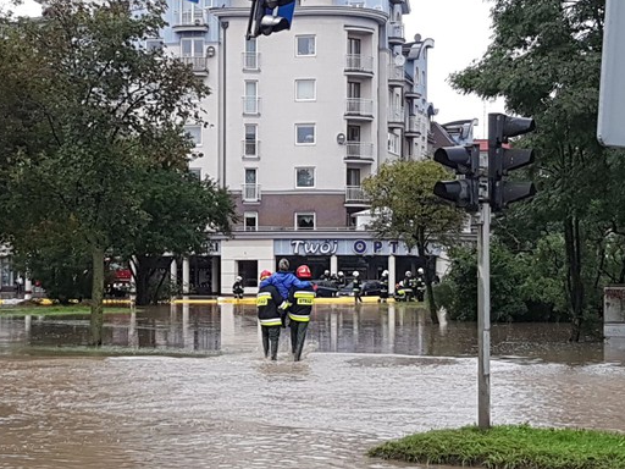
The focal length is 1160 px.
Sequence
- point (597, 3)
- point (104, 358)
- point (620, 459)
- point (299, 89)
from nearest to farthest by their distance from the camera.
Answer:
point (620, 459)
point (104, 358)
point (597, 3)
point (299, 89)

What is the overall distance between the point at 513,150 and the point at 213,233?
6089 cm

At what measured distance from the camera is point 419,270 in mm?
75191

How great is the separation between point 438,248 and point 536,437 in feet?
104

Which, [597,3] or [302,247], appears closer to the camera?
[597,3]

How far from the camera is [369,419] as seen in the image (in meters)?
13.7

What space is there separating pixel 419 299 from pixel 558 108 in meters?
38.6

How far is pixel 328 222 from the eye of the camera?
75092 millimetres

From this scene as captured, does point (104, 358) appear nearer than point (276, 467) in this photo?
No

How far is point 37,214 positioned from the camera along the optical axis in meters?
28.9

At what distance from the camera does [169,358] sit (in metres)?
22.9

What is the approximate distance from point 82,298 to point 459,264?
2233 centimetres

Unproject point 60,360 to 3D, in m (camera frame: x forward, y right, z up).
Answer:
(22.01, -4.80, -2.41)

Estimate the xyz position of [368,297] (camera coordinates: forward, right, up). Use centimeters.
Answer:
(6830, 325, -368)

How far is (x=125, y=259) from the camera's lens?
5499cm

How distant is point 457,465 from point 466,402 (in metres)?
5.38

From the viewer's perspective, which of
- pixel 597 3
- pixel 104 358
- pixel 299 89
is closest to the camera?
pixel 104 358

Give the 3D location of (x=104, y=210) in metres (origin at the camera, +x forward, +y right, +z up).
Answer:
(25.03, -4.50, 0.51)

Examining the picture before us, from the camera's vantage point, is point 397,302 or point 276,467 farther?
point 397,302

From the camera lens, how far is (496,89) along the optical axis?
27.8m

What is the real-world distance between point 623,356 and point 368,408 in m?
12.6

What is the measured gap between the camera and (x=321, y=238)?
239ft

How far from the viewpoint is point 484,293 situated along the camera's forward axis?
1081cm
